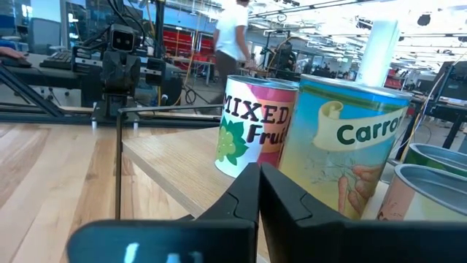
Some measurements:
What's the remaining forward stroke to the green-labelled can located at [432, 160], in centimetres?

6.8 cm.

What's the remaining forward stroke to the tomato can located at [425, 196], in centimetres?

1.3 cm.

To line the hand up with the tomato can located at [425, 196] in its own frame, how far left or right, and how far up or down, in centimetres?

Right 9.4 cm; down 2.3 cm.

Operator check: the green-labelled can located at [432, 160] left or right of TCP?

Right.

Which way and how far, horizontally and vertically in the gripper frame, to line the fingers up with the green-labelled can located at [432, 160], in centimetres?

Right 14.2 cm; down 2.8 cm.

